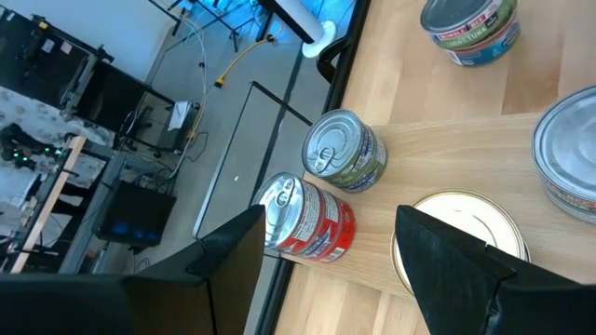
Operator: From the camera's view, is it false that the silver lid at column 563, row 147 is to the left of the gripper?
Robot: yes
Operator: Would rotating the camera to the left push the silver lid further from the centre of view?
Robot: yes
